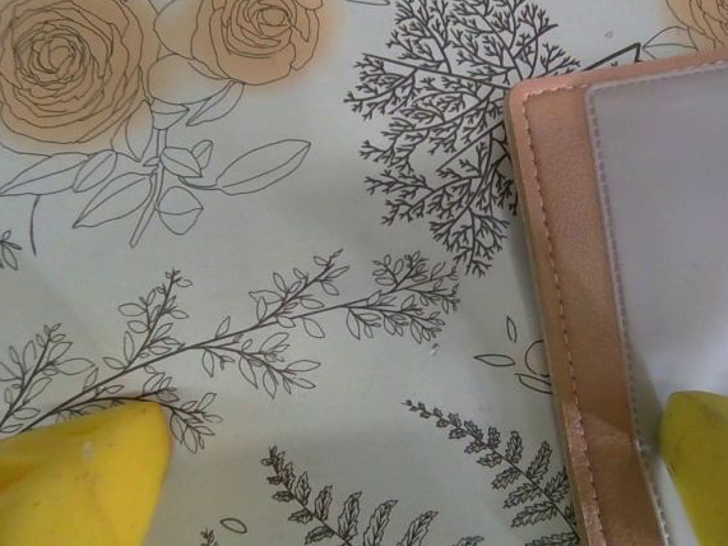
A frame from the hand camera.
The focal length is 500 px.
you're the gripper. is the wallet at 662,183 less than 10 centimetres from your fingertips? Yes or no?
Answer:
yes
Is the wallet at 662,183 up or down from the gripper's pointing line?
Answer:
up
